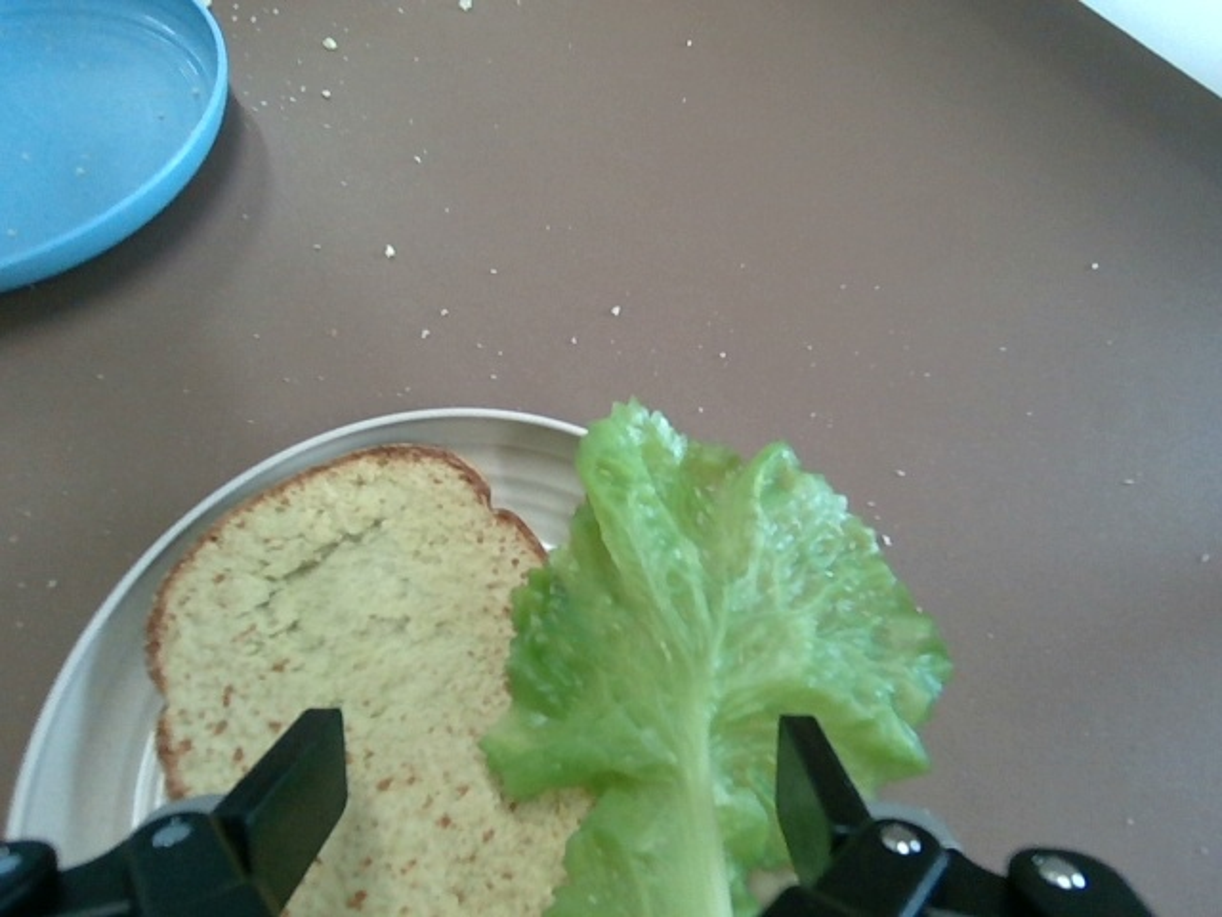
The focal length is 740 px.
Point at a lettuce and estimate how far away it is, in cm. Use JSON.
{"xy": [715, 600], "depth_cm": 18.2}
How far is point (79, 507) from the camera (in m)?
0.238
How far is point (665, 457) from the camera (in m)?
0.199
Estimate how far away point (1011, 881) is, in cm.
9.7
